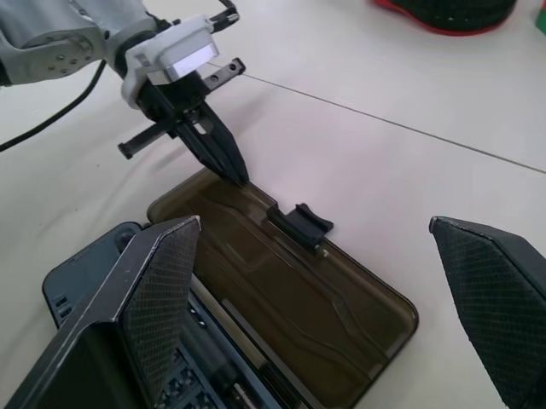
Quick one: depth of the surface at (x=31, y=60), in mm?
227 mm.
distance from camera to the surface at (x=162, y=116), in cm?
26.4 cm.
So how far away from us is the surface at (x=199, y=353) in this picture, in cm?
20.1 cm.
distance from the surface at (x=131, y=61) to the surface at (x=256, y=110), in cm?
16.7 cm.
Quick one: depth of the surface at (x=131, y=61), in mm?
222 mm.
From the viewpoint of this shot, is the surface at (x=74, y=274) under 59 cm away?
Yep.
